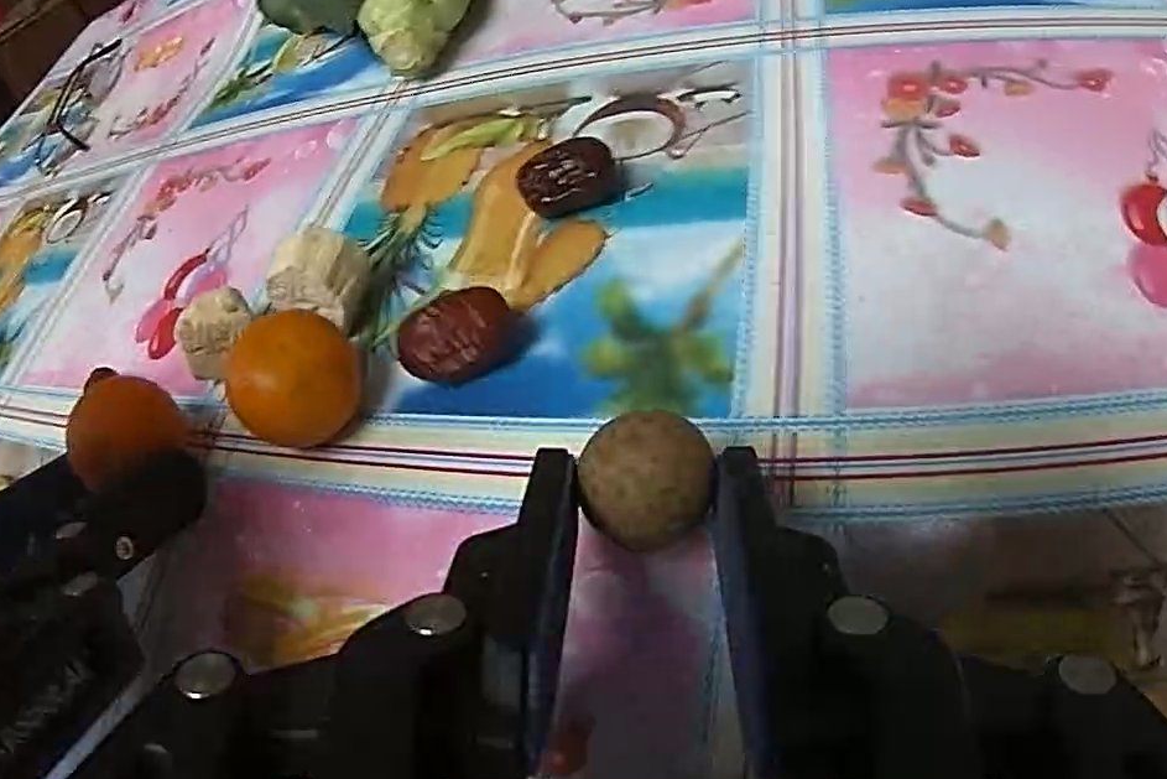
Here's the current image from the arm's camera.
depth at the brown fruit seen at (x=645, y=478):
10.3 cm
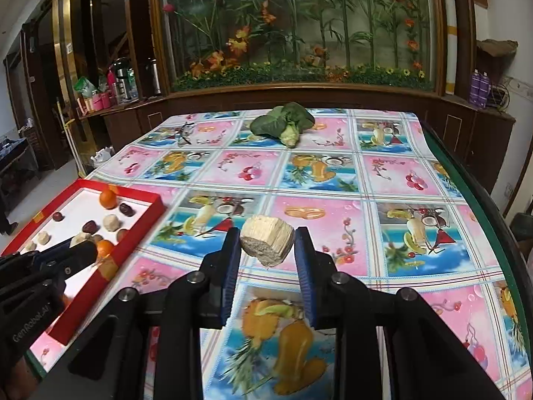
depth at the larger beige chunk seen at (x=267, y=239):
10.1 cm
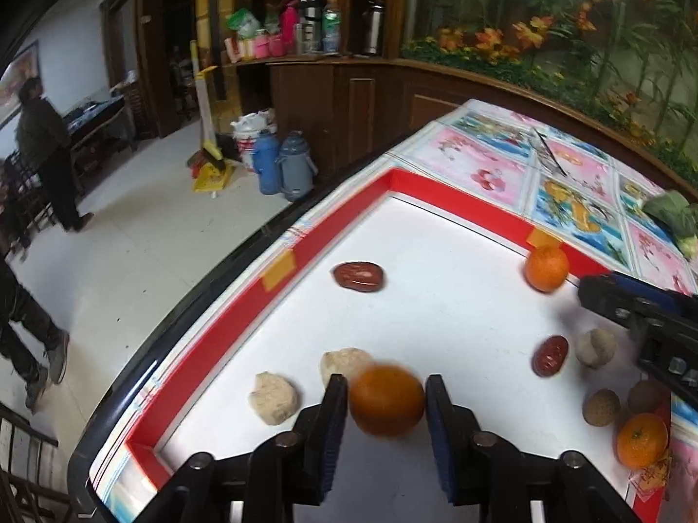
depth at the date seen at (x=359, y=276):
16.5 cm
